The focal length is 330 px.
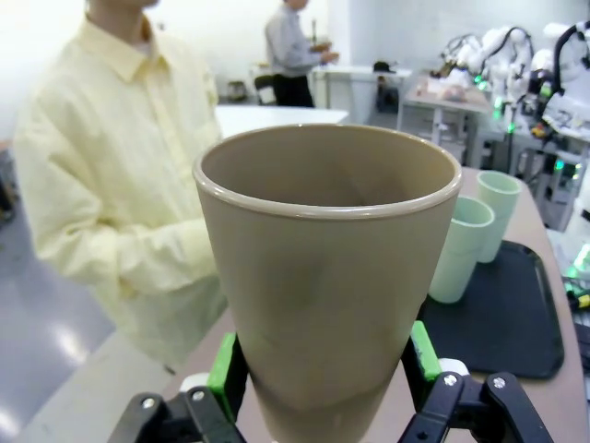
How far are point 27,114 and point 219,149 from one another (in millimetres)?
482

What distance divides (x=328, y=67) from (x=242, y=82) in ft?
7.414

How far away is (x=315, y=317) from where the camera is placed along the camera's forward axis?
0.089 m

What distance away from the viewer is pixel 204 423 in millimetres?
91

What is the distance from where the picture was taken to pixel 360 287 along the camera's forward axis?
3.26 inches

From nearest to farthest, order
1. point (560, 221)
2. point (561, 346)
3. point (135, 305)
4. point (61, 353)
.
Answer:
point (561, 346), point (135, 305), point (61, 353), point (560, 221)

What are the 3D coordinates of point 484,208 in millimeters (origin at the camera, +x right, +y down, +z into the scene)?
(291, -30, 460)

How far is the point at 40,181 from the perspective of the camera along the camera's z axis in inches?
15.75

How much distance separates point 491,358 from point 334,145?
1.459 ft

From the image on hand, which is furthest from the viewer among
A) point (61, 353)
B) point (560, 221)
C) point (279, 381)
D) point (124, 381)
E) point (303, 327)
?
point (560, 221)

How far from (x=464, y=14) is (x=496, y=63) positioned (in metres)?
2.177

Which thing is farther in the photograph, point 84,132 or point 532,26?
point 532,26

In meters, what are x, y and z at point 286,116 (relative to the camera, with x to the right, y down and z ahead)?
(-0.036, -0.522, 1.536)

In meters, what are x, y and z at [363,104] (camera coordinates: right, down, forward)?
(0.886, -1.557, 4.038)

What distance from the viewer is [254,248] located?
82 mm

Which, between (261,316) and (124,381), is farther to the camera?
(124,381)

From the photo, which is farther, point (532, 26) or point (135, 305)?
point (532, 26)

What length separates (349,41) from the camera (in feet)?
10.830

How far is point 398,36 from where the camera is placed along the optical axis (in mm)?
4157

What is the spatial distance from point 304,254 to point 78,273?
0.557 m

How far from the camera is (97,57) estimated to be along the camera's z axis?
1.436 feet

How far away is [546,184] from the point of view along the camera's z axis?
1891 millimetres

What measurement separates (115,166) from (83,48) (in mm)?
216
